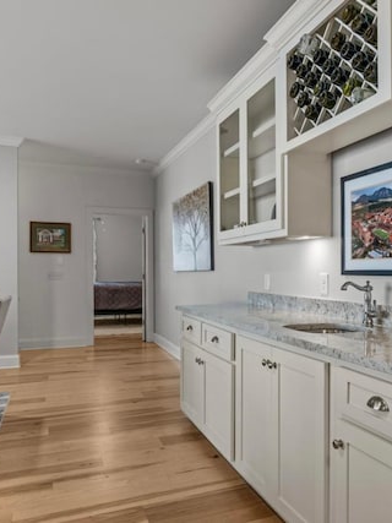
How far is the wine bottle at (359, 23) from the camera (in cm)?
178.8
